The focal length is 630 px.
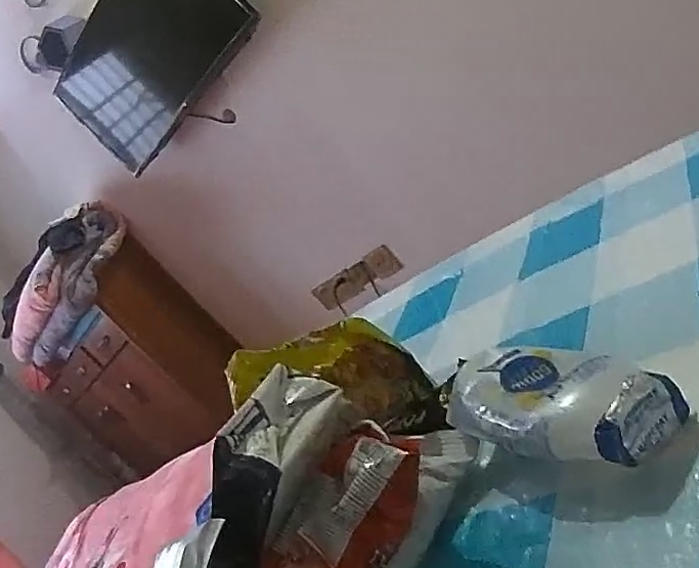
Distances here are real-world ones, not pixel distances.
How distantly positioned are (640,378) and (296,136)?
5.209 feet

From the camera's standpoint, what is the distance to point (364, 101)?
5.037 feet

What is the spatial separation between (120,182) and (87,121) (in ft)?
0.973

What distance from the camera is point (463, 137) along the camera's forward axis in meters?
1.481

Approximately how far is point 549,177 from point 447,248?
1.207 ft

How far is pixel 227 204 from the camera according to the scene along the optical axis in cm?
194.5

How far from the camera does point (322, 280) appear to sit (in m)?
1.977

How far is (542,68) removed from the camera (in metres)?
1.287

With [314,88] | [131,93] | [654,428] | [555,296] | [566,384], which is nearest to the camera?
[654,428]

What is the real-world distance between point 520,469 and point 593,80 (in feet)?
4.055

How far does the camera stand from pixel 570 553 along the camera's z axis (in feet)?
0.557

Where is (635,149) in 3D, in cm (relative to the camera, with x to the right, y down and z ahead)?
(61.5, -32.6, 129.3)

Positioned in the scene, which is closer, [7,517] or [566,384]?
[566,384]

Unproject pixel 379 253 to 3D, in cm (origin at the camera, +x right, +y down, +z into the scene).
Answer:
(8.3, -8.8, 181.0)

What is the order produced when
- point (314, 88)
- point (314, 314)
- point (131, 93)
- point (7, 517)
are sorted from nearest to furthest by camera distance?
point (314, 88), point (131, 93), point (314, 314), point (7, 517)

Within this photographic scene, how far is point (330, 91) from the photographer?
1.556 m

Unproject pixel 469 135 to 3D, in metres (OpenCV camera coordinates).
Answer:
(0.271, -0.362, 1.471)

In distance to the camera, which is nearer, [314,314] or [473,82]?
[473,82]

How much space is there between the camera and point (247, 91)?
1655mm

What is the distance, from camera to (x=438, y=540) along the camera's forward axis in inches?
8.78

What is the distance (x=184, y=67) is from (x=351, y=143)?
0.500 m

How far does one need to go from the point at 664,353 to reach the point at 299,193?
1.637 meters

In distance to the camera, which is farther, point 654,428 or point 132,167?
point 132,167
